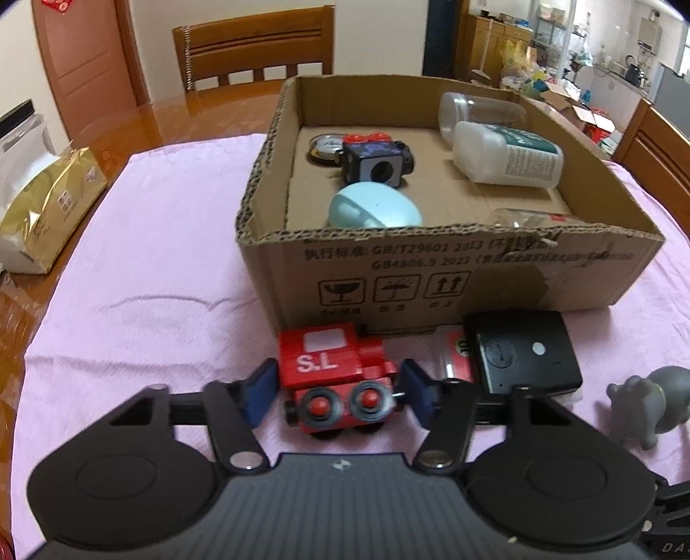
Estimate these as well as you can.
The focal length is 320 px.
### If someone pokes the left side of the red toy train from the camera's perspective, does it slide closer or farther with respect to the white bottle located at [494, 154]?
closer

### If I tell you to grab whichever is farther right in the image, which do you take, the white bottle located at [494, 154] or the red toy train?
the white bottle

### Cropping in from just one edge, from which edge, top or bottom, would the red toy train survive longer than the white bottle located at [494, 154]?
top

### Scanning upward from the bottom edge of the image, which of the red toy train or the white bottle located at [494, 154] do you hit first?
the red toy train

